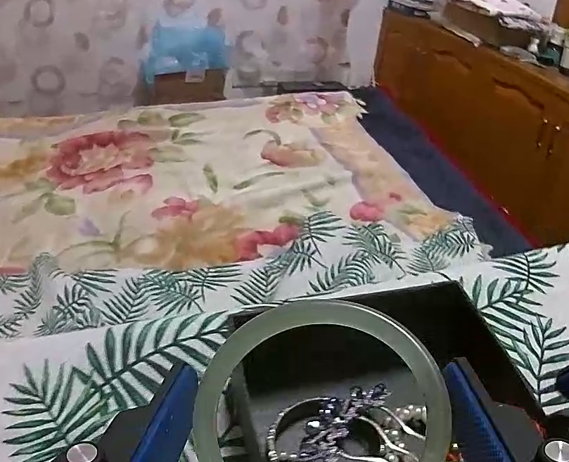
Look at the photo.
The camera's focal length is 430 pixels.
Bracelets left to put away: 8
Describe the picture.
A gripper holds a pale green ring-shaped bangle over an open black box of jewelry, on a bed with floral and leaf-print fabric, with a wooden cabinet behind.
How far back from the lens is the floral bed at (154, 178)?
36.4 inches
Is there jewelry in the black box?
Yes, there is.
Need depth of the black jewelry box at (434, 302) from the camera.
8.9 inches
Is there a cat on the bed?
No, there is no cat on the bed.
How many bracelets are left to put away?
8 bracelets
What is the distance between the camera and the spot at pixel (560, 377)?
5.9 inches
